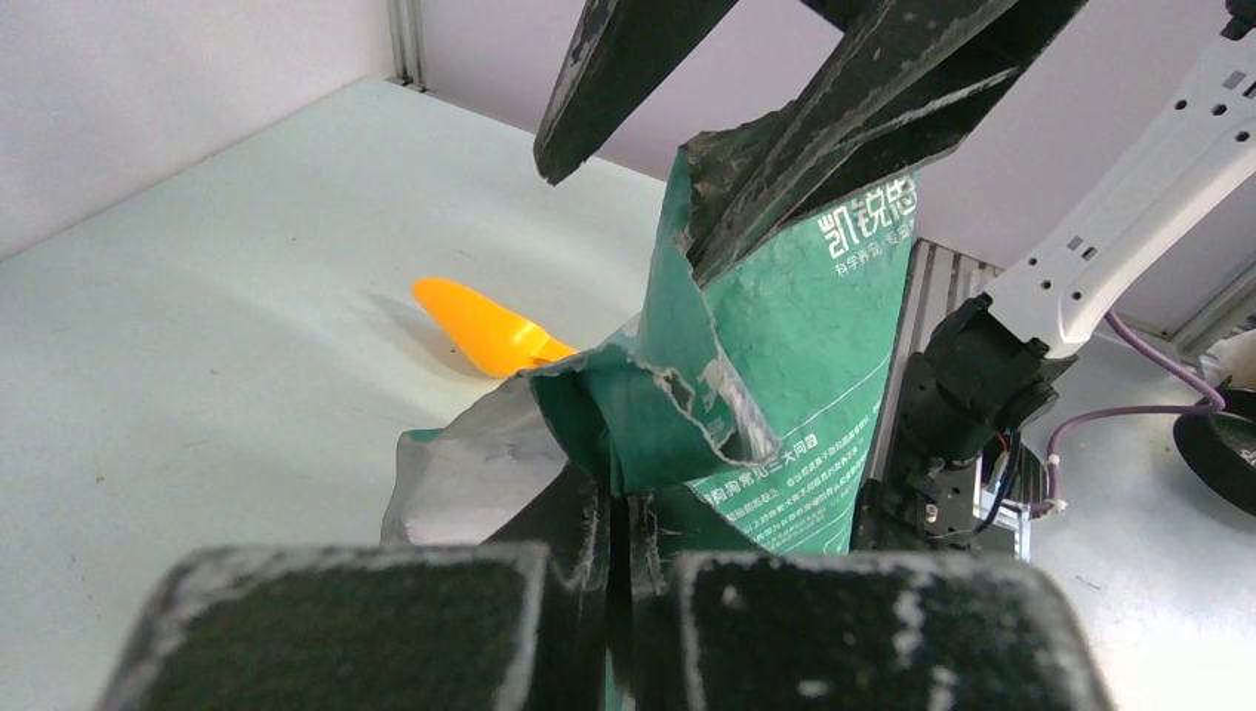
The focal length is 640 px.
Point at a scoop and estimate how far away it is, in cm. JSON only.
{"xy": [499, 339], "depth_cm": 50.2}
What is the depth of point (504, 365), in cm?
50.5
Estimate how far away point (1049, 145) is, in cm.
64.7
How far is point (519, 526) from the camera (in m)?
0.087
